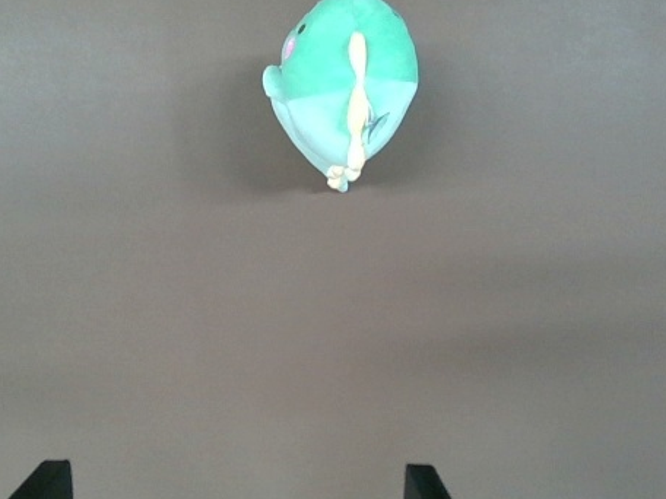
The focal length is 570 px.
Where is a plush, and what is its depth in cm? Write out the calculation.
Position in the image: (341, 88)
Opposite edges: (288, 34), (396, 128)
Apparent size = √((396 - 288)² + (128 - 34)²) = 143 px
True size ≈ 10.7 cm
Distance from the camera = focal length × true size / apparent size = 570 × 10.7 / 143 = 42.7 cm
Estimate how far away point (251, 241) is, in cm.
60.5
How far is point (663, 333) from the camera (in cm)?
62.4
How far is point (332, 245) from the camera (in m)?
0.605
